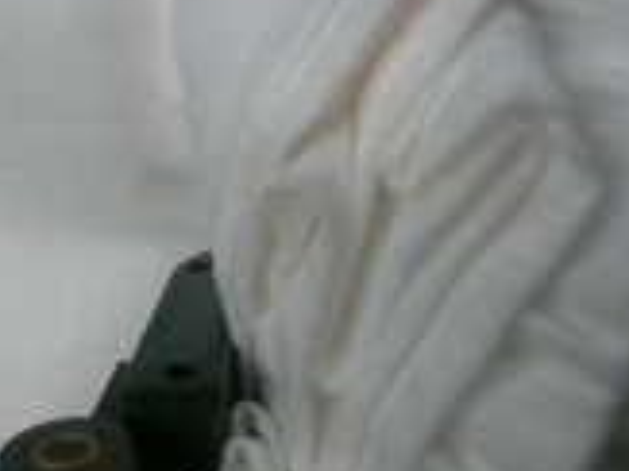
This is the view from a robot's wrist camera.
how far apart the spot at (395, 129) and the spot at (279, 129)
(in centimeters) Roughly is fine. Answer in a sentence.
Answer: The direct distance between the spot at (395, 129) and the spot at (279, 129) works out to 1 centimeter.
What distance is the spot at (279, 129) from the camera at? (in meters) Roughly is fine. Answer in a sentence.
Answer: The camera sees the spot at (279, 129) at a depth of 0.07 meters.
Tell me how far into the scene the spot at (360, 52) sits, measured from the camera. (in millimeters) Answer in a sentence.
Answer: The spot at (360, 52) sits 65 millimeters from the camera.
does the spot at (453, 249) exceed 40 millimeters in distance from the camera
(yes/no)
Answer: yes
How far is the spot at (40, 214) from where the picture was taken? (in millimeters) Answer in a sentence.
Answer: Looking through the camera, the spot at (40, 214) is about 135 millimeters away.
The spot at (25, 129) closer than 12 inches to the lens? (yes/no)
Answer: yes
